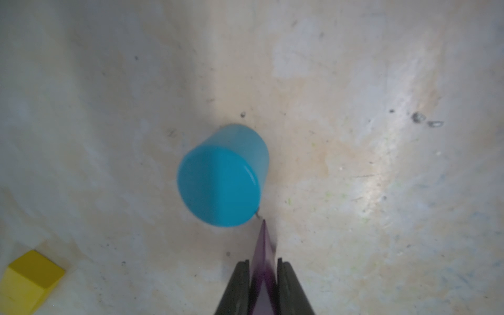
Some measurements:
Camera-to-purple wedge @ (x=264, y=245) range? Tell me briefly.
It's roughly 0.09 metres from the lens.
